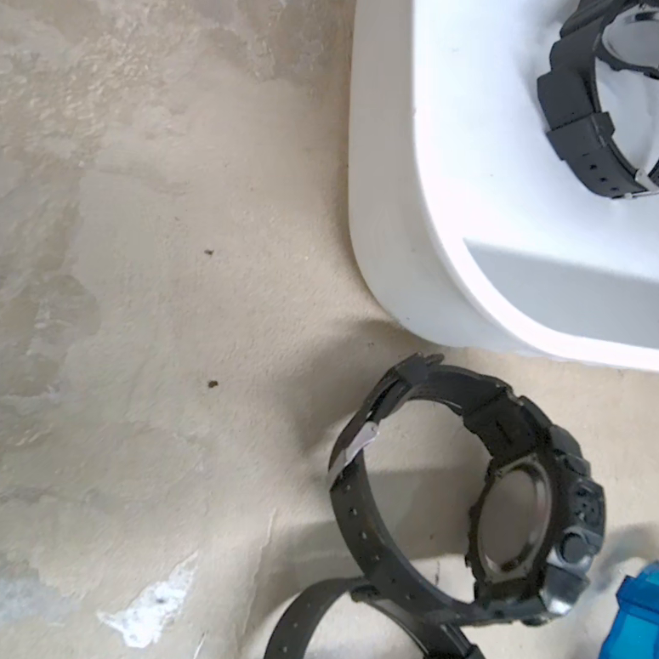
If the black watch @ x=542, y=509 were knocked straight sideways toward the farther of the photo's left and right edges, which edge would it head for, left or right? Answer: left
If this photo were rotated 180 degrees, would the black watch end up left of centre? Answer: yes
